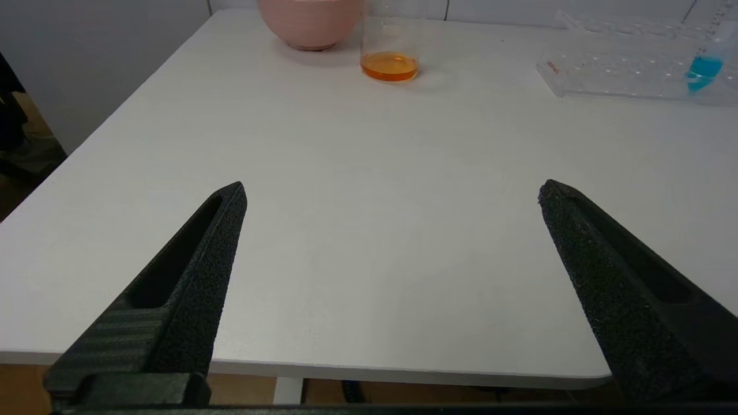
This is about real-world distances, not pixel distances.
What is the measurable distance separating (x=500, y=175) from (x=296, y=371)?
23.9 centimetres

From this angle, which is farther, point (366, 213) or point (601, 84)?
point (601, 84)

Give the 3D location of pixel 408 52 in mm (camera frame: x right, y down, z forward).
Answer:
(53, -186, 453)

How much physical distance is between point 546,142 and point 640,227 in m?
0.121

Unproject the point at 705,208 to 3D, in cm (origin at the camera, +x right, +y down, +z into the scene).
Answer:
(29.5, 0.3, 31.9)

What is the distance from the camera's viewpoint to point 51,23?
657 millimetres

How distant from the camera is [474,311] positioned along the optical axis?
239mm

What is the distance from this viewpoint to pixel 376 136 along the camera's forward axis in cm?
37.2

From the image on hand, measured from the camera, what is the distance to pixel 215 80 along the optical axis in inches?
17.19

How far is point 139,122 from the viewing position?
37.1cm

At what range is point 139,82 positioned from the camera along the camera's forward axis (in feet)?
2.443

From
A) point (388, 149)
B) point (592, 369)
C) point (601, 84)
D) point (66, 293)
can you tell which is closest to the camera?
point (592, 369)

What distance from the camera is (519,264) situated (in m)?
0.267

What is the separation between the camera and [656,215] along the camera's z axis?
30.9 cm

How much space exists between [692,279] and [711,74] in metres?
0.325

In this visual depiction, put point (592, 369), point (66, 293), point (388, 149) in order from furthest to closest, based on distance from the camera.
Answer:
point (388, 149), point (66, 293), point (592, 369)

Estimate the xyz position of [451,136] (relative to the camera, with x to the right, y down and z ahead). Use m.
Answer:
(0.087, -0.069, 0.377)

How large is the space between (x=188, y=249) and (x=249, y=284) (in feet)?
0.538

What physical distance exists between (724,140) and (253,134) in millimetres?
496

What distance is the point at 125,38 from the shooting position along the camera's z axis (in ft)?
2.217

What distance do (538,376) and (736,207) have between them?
0.266 m

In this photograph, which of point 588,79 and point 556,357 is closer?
point 556,357

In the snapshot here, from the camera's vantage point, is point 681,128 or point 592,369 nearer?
point 592,369
